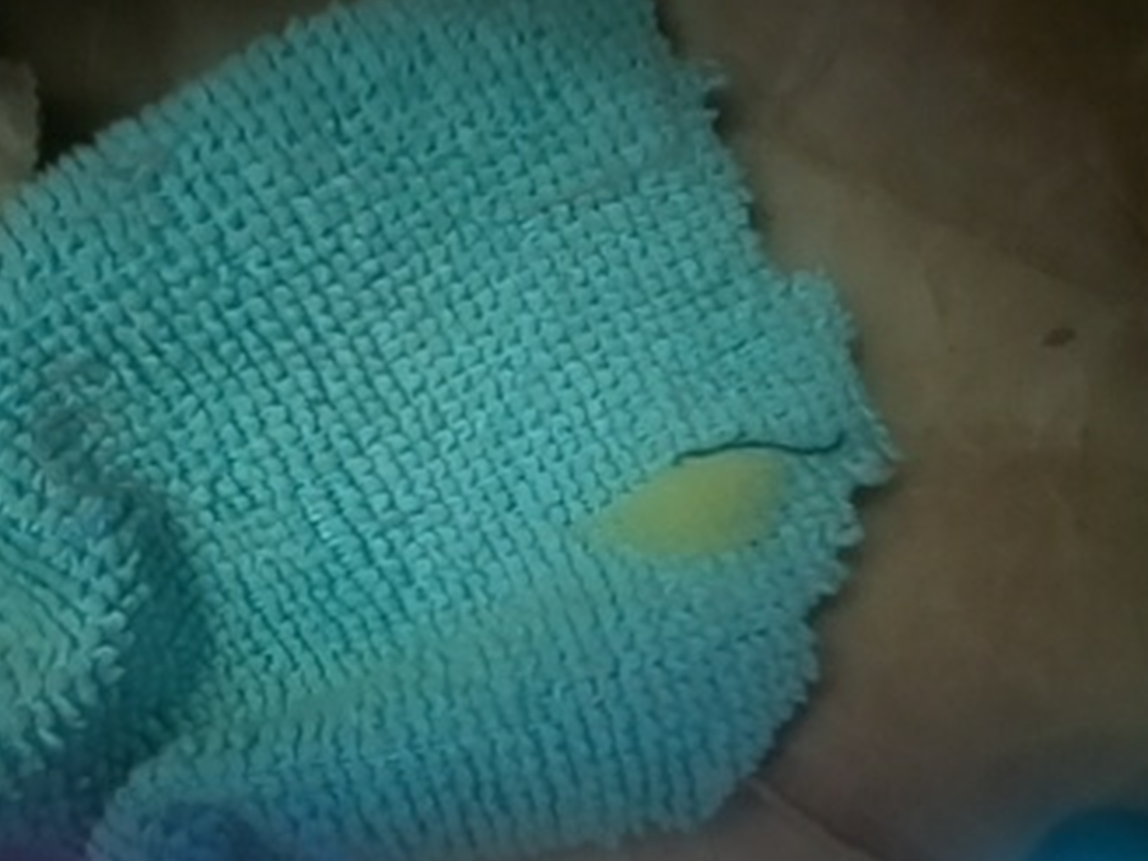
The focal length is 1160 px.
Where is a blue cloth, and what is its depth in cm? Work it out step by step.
Pixel: (253, 586)
Endpoints: (23, 189), (596, 841)
Size in pixels = sqrt((596 - 23)^2 + (841 - 189)^2) = 868 px
Real size: about 7.6 cm
Distance = focal length * real size / size in pixels = 1160 * 7.6 / 868 = 10.2 cm
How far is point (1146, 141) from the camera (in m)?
0.104
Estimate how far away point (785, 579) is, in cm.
10.2
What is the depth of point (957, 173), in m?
0.114
